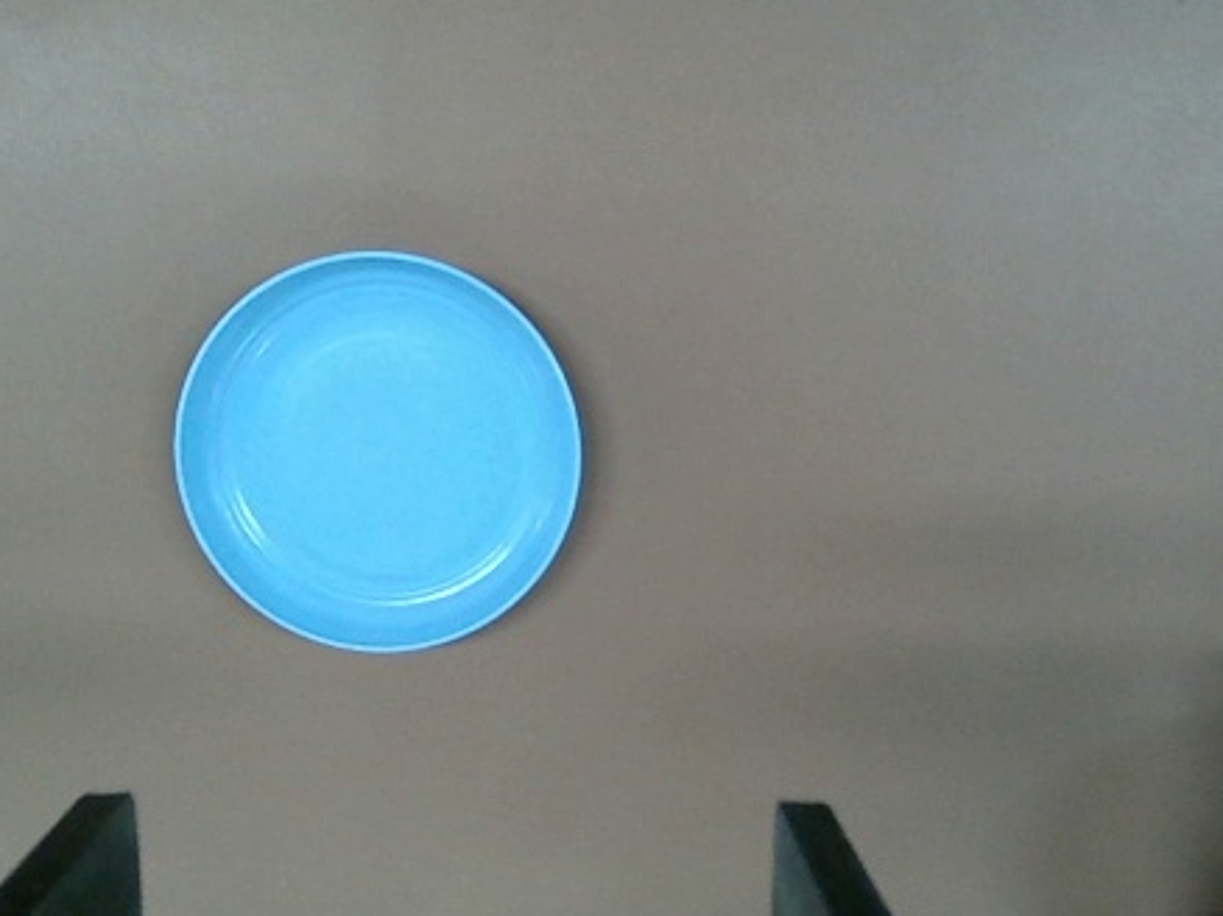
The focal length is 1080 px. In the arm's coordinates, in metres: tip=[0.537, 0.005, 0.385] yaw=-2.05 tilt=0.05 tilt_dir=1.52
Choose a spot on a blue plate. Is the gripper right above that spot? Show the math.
Blue plate: at (378, 423)
Where the gripper would land: (541, 450)
Offset right in the picture ≈ -0.083 m
Offset up in the picture ≈ 0.013 m
Picture right, in the arm's axes = (cos(yaw), sin(yaw)) = (cos(-2.05), sin(-2.05)) = (-0.461, -0.887)
Picture up, in the arm's axes = (-sin(yaw), cos(yaw)) = (0.887, -0.461)
Move = offset right × picture right + offset up × picture up = -0.083 × (-0.461, -0.887) + 0.013 × (0.887, -0.461) = (0.050, 0.068) m
New position = tip + move = (0.537, 0.005) + (0.050, 0.068) = (0.587, 0.073) m
Length of the move = √(0.050² + 0.068²) = 0.084 m
Lined up (within 0.02 m)? 0.084 ≥ 0.02, so no
